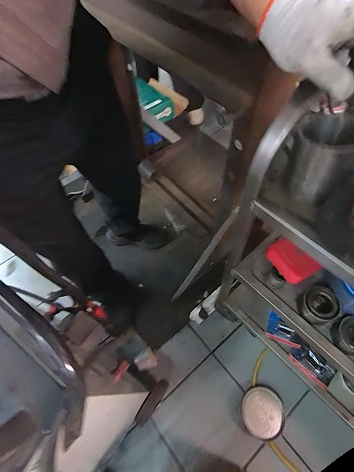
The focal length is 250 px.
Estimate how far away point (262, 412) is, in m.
0.858
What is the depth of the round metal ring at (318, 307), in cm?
57.2
